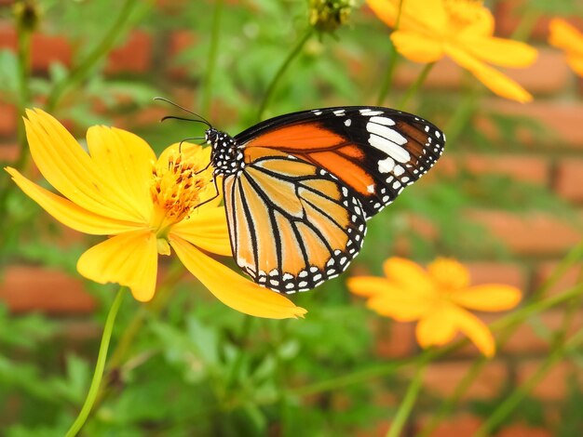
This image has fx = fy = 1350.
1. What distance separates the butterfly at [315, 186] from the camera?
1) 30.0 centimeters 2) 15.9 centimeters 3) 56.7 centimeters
1
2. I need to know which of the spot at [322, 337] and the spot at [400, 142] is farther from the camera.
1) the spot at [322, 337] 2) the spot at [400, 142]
1
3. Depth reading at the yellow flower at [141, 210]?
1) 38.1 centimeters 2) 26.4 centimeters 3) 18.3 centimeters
2
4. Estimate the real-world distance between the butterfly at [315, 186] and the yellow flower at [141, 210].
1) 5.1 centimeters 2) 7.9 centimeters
1
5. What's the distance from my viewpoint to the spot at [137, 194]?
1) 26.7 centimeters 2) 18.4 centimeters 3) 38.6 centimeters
1
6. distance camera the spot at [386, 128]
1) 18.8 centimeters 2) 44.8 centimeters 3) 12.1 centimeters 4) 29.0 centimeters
4
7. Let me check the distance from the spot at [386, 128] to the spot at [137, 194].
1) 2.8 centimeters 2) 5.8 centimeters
2
